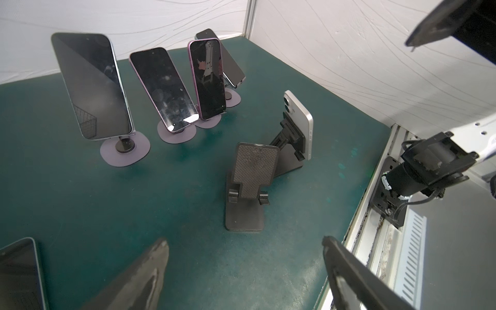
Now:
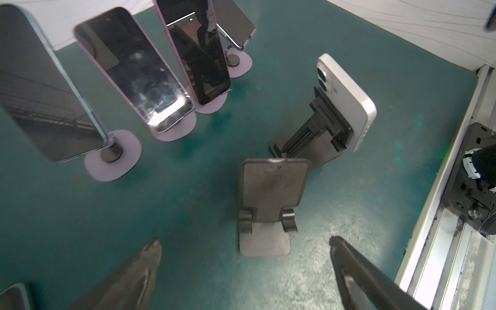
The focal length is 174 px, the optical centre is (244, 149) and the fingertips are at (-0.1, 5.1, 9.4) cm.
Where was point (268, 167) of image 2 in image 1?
[253, 149]
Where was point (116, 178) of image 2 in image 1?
[126, 165]
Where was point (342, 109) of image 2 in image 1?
[298, 123]
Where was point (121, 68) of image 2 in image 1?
[154, 83]
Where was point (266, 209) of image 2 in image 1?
[249, 186]
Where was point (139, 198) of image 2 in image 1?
[144, 182]
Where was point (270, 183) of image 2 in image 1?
[253, 162]
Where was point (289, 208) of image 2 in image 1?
[264, 191]
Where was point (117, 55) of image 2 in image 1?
[154, 75]
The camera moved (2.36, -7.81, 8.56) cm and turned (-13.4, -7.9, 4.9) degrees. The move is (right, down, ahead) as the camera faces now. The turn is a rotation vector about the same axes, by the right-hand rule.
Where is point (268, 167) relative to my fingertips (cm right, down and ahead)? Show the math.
In image 1: (253, 149)
Lens distortion: small
Without the rotation = (253, 149) rotated by (13.4, 7.9, -4.9) degrees = (276, 105)
Disparity in y = 105 - 167 = -62 px
Pixels from centre = 105 - 149 = -44 px
Depth = (focal length × move down - pixels from centre × move ahead) / disparity = (174 × (-7.81) - (-44) × 8.56) / (-62) = (-1358.94 - (-376.64)) / (-62) = -982.3 / (-62) = 15.8 cm
Right of the camera = (x - centre x) × depth / focal length = (268 - 244) × 15.8 / 174 = 2.2 cm
Down from the camera = (y - centre y) × depth / focal length = (167 - 149) × 15.8 / 174 = 1.6 cm
Offset = (right, down, depth) - fingertips = (2.2, 1.6, 15.8) - (-0.1, 5.1, 9.4) = (2.3, -3.5, 6.4) cm
Would closing now pinch that exact spot? no
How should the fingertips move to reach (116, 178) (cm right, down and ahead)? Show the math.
In image 1: (126, 165)
Lens distortion: small
Without the rotation = (126, 165) rotated by (13.4, 7.9, -4.9) degrees = (158, 133)
Disparity in y = 133 - 178 = -45 px
Pixels from centre = 133 - 149 = -16 px
Depth = (focal length × move down - pixels from centre × move ahead) / disparity = (174 × (-7.81) - (-16) × 8.56) / (-45) = (-1358.94 - (-136.96)) / (-45) = -1221.98 / (-45) = 27.2 cm
Right of the camera ≈ -20.0 cm
Down from the camera ≈ 4.2 cm
Offset = (right, down, depth) - fingertips = (-20.0, 4.2, 27.2) - (-0.1, 5.1, 9.4) = (-19.9, -0.9, 17.8) cm
Would closing now pinch that exact spot? no
